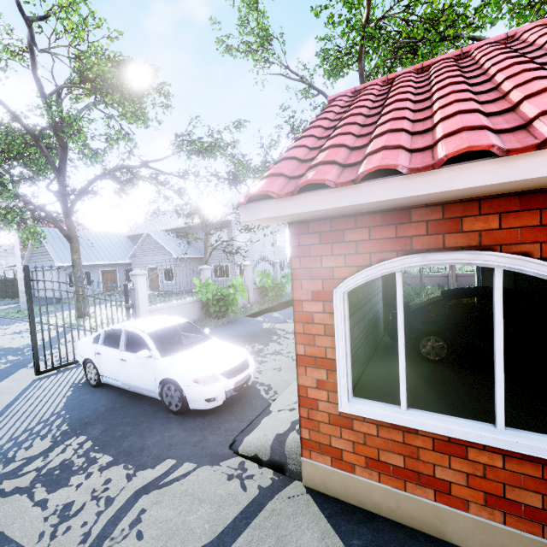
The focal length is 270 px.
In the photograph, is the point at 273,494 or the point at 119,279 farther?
the point at 119,279

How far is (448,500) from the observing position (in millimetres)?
2518

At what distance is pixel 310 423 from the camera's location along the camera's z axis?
3.16 metres

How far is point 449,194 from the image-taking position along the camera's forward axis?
6.78 feet

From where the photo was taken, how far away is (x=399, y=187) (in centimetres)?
207

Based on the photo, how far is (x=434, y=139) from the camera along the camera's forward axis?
219cm

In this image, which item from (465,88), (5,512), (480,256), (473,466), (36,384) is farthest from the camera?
(36,384)

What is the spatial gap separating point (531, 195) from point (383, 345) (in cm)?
553

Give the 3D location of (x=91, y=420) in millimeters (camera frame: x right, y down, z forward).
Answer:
(-3281, 2664, 4941)

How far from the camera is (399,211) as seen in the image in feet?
8.32

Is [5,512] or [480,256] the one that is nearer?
[480,256]

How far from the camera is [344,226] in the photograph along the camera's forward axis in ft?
9.20

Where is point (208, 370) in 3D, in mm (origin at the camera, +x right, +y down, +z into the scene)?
(-1176, 1744, 4918)

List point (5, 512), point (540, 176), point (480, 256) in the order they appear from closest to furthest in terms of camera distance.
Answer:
1. point (540, 176)
2. point (480, 256)
3. point (5, 512)

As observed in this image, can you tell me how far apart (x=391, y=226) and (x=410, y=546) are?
9.75 ft

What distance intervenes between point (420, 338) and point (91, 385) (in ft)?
24.4

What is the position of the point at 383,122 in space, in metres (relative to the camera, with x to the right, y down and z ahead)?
(1.16, -1.59, 2.88)

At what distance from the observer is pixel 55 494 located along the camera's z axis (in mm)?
3357

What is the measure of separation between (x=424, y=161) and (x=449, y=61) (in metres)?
3.38

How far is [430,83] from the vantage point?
370cm

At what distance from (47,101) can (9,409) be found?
11.4 m

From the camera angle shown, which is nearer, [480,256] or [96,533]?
[480,256]

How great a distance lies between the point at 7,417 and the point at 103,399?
163cm
